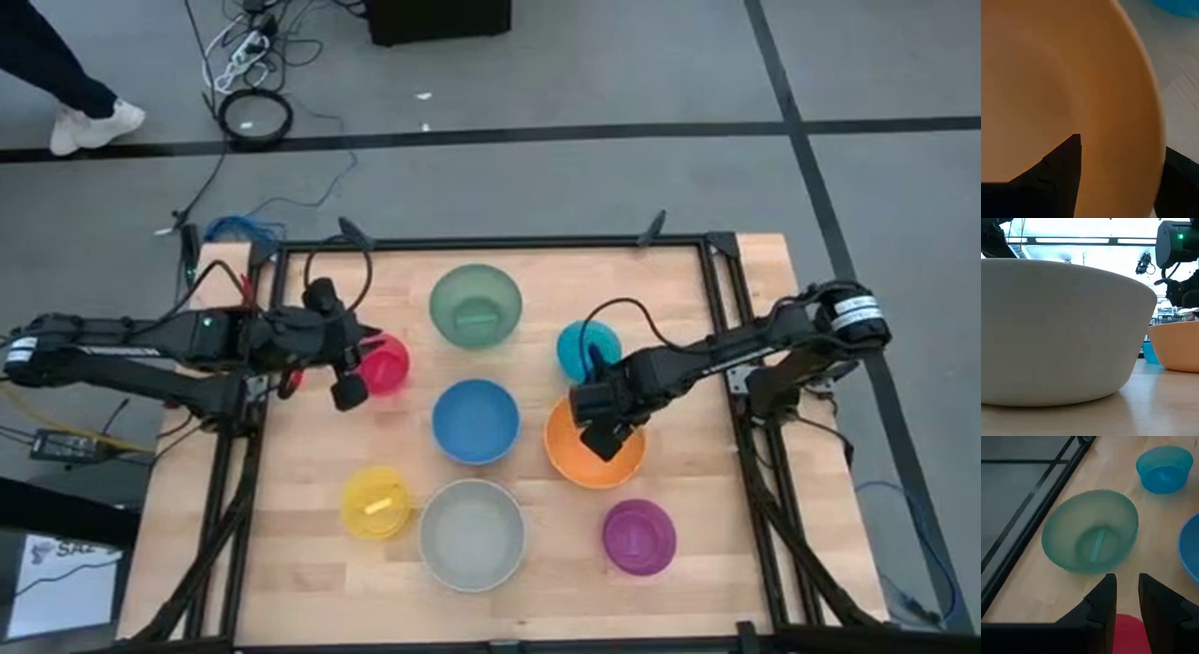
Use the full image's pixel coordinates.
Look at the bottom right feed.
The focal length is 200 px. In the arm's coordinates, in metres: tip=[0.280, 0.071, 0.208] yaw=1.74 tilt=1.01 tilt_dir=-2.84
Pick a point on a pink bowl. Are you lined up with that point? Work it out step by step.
Pink bowl: pixel (1129, 635)
Where the gripper would land if lowered straight down: (1149, 652)
Error right in the image ~ -0.026 m
Error up in the image ~ 0.021 m
Image right, in the arm's axes = (cos(yaw), sin(yaw)) = (cos(1.74), sin(1.74)) = (-0.168, 0.986)
Image up, in the arm's axes = (-sin(yaw), cos(yaw)) = (-0.986, -0.168)
Move = error right * image right + error up * image up = -0.026 * (-0.168, 0.986) + 0.021 * (-0.986, -0.168) = (-0.016, -0.029) m
Goal = tip + move = (0.280, 0.071) + (-0.016, -0.029) = (0.264, 0.042) m
Length of the move = sqrt((-0.016)**2 + (-0.029)**2) = 0.033 m
Lined up (within 0.02 m)? 0.033 >= 0.02, so no
